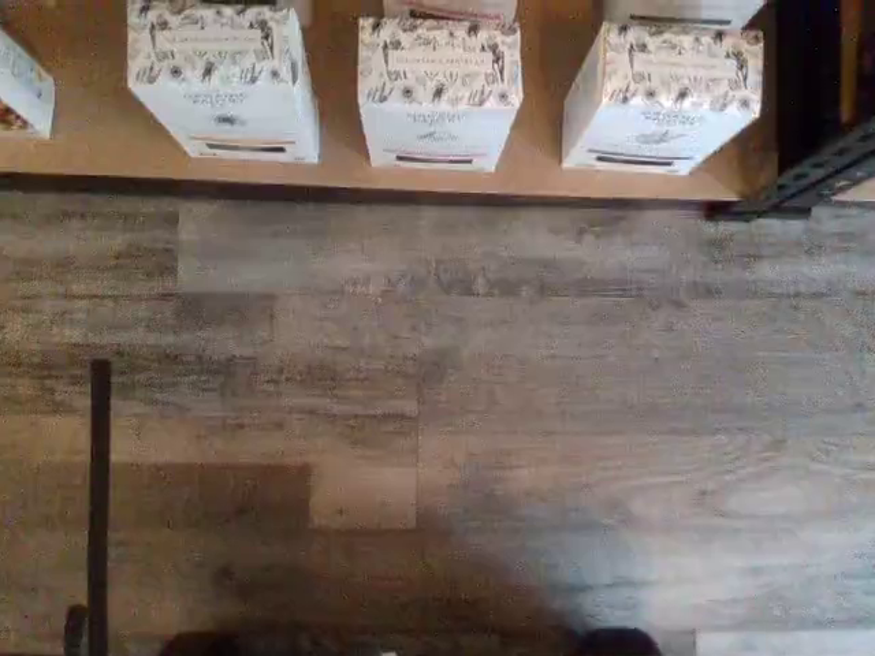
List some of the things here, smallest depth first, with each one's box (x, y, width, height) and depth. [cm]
white patterned box: [127, 0, 193, 163]; 60.8 cm
white patterned box: [358, 18, 164, 153]; 61.2 cm
white patterned box: [562, 23, 202, 152]; 61.6 cm
black metal shelf frame: [714, 0, 161, 220]; 66.6 cm
white patterned box: [0, 30, 55, 108]; 73.2 cm
black rod: [88, 359, 23, 297]; 83.7 cm

